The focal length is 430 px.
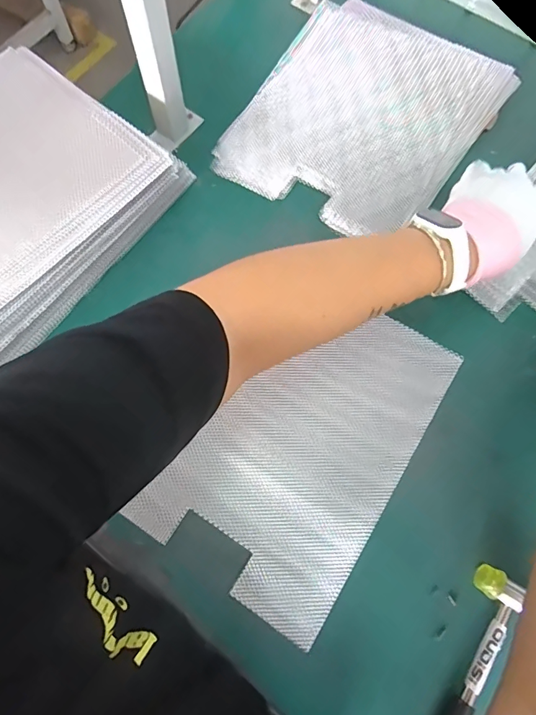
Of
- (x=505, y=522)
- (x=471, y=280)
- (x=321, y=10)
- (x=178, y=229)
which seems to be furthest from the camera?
(x=321, y=10)

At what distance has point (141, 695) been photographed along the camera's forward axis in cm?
23.6

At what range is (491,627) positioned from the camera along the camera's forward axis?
0.395 meters

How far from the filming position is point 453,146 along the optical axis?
544 mm

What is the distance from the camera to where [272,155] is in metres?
0.541

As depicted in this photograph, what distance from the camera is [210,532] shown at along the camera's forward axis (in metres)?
0.425

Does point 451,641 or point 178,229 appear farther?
point 178,229

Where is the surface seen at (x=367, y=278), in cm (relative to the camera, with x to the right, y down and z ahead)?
(7.4, -5.8, 32.3)

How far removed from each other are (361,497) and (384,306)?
20.2 cm

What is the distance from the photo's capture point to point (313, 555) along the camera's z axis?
16.72 inches

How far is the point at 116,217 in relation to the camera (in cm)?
44.9

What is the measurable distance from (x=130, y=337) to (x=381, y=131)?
0.473 meters

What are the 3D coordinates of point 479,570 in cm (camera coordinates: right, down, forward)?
(20.1, 20.3, 41.5)

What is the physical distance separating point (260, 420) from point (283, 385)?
0.045m

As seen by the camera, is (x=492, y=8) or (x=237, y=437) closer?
(x=237, y=437)

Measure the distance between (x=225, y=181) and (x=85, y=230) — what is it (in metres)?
0.199

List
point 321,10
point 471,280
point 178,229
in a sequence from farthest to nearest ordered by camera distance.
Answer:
point 321,10 → point 178,229 → point 471,280

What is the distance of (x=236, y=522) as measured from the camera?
1.423 feet

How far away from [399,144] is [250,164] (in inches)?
7.48

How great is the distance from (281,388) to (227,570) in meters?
0.186

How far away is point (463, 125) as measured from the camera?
1.825ft

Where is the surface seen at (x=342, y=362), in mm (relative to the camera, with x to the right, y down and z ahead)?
(81, 6, 472)

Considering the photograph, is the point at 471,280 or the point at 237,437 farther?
the point at 237,437
